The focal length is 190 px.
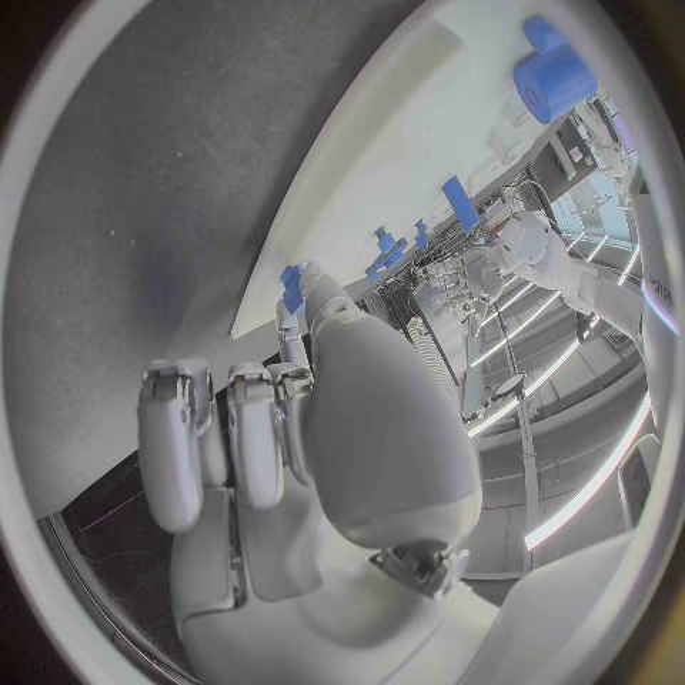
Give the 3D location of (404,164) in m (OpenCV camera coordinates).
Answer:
(0.033, -0.068, 0.074)

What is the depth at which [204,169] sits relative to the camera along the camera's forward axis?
0.045m

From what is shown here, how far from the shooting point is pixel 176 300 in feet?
0.277

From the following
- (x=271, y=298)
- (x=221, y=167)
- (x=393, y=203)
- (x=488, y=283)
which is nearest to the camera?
(x=221, y=167)

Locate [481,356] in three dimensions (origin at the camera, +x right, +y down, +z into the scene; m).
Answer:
(3.607, 0.264, 3.971)

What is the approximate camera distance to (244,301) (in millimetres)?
138

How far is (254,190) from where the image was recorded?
68mm

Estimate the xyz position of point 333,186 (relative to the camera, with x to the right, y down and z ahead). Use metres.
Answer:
(-0.001, -0.052, 0.069)

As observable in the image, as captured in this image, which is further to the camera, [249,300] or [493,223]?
[493,223]

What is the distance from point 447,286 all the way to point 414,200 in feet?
0.993

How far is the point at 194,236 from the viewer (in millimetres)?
64

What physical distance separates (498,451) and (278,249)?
12.178ft

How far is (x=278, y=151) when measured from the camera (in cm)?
5.9

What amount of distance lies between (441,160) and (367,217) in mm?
56

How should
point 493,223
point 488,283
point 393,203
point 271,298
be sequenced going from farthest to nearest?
point 493,223
point 488,283
point 271,298
point 393,203

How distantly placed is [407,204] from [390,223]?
0.75 inches

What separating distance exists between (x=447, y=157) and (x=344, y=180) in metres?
0.078

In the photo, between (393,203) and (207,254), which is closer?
(207,254)

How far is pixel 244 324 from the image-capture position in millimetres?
172

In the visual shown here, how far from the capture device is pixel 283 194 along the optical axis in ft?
0.266

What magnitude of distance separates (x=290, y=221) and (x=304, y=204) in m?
0.012

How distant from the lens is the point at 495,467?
2.118 metres

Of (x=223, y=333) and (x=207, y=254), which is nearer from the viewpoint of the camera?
(x=207, y=254)
